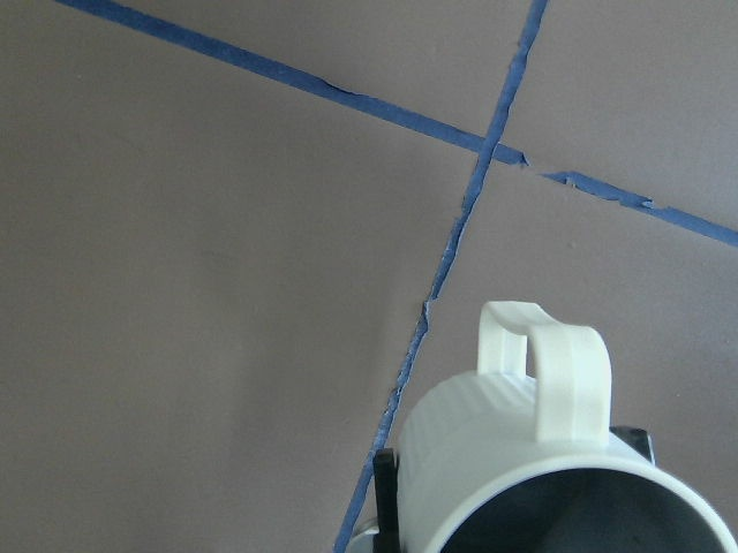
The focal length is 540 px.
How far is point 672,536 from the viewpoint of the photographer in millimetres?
164

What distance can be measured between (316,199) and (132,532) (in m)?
0.26

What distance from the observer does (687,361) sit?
1.319 ft

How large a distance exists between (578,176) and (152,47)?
0.886ft

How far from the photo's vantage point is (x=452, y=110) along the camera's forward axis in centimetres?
32.9

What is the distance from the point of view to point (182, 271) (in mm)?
329

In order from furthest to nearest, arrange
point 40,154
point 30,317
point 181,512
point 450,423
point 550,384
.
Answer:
point 181,512, point 30,317, point 40,154, point 450,423, point 550,384

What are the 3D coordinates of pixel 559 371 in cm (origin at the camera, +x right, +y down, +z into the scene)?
(5.0, 2.4, 14.1)

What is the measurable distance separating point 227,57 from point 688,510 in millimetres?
300

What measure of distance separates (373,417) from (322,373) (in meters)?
0.05

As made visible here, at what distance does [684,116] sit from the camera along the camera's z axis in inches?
13.91

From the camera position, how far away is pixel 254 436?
0.36 m

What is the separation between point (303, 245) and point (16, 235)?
0.17m

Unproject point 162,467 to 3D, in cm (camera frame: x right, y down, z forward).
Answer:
(-13.9, 12.6, 35.9)

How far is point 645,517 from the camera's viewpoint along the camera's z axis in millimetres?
170

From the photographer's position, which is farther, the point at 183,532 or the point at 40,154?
the point at 183,532

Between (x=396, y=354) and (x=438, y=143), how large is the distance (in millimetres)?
141

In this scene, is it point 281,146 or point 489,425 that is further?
point 281,146

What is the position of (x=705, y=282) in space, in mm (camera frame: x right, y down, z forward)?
(243, 2, 388)

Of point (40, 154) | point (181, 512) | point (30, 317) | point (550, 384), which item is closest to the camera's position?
point (550, 384)

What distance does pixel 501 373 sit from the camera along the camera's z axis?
181 millimetres

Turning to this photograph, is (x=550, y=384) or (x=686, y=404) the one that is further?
(x=686, y=404)

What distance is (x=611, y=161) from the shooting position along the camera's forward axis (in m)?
0.35
